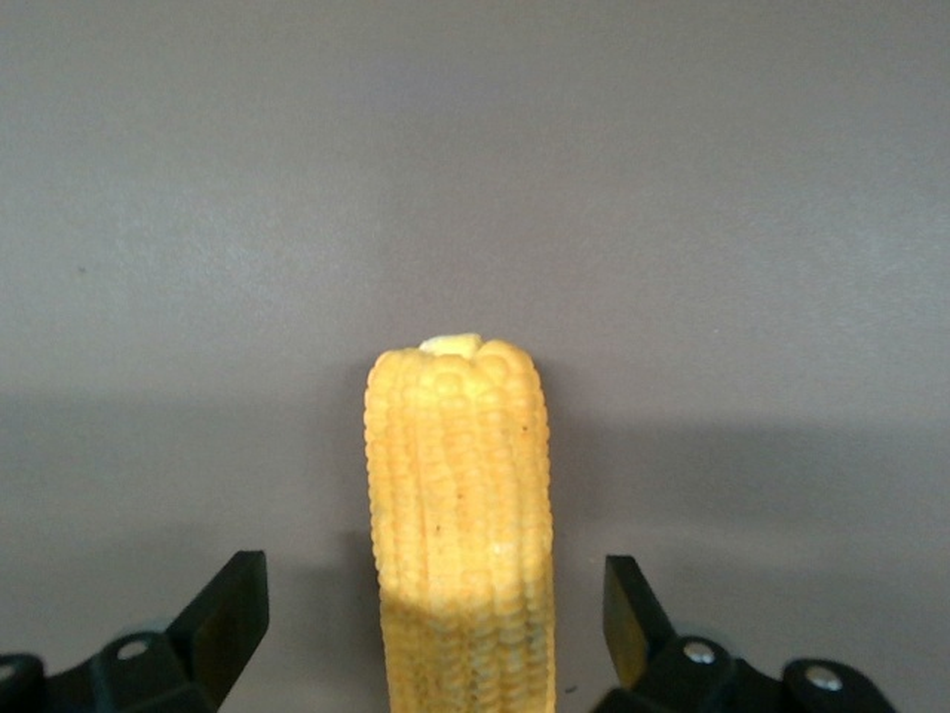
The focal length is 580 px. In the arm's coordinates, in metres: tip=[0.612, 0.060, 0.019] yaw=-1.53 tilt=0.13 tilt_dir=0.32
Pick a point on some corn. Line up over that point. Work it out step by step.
Corn: pixel (456, 415)
Going straight down, the gripper lands at: (440, 567)
Error right in the image ≈ 0.007 m
Error up in the image ≈ 0.046 m
Image right, in the arm's axes = (cos(yaw), sin(yaw)) = (cos(-1.53), sin(-1.53)) = (0.041, -0.999)
Image up, in the arm's axes = (-sin(yaw), cos(yaw)) = (0.999, 0.041)
Move = error right × image right + error up × image up = 0.007 × (0.041, -0.999) + 0.046 × (0.999, 0.041) = (0.046, -0.005) m
Goal = tip + move = (0.612, 0.060) + (0.046, -0.005) = (0.658, 0.055) m
Distance to move = √(0.046² + (-0.005)²) = 0.046 m
Lined up to begin with (within 0.02 m)? 0.046 ≥ 0.02, so no
